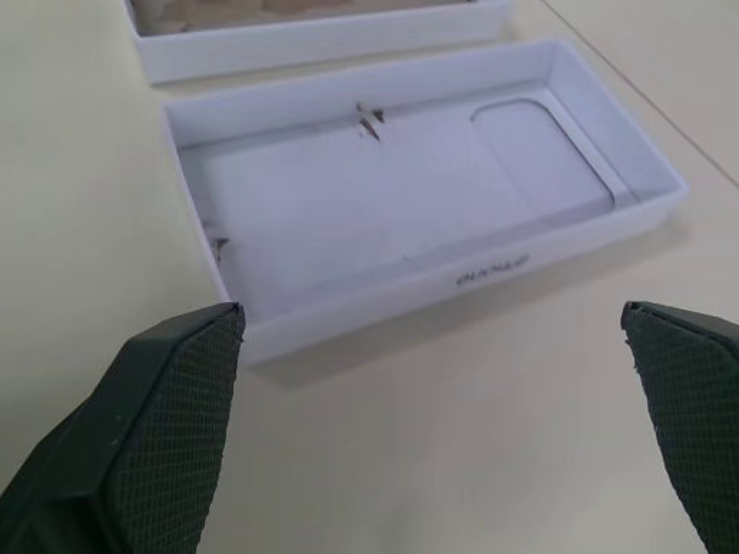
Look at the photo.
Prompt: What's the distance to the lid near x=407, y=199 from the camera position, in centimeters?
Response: about 22.6 centimeters

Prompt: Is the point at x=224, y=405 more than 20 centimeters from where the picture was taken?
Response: no

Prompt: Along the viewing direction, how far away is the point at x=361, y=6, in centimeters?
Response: about 28.9 centimeters

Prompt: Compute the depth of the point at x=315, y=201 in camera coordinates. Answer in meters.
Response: about 0.220 meters

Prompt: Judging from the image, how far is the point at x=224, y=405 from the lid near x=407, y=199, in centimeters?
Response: about 15.0 centimeters

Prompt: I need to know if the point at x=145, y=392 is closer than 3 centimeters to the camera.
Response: no

